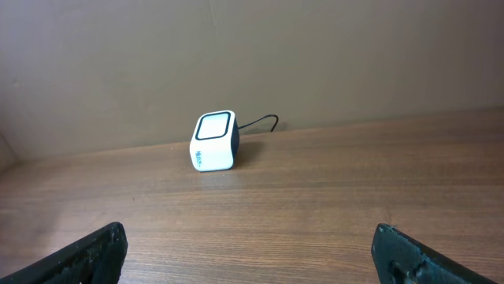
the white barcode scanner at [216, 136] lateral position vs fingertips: 2.8 inches to the left
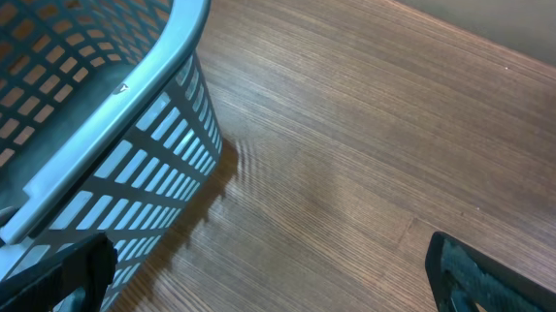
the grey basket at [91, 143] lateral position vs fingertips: 3.1 inches to the left
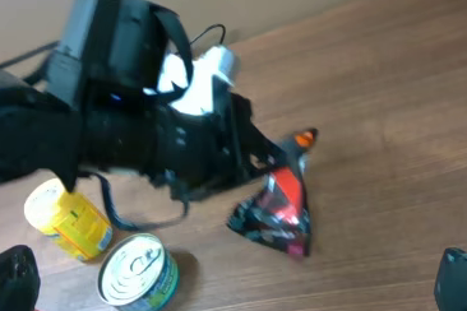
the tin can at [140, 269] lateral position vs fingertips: 3.7 inches to the left
